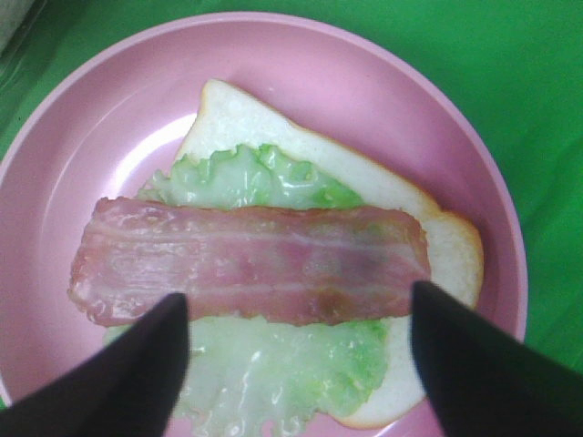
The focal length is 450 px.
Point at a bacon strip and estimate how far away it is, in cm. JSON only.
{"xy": [290, 266], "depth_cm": 15.4}
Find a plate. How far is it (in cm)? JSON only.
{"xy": [112, 125], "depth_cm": 19.2}
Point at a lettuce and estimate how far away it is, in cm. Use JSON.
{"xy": [258, 372], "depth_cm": 17.9}
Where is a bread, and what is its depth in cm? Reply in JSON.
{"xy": [231, 118], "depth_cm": 17.7}
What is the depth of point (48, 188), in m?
0.190
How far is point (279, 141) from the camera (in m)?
0.177
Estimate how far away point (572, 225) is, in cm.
20.5
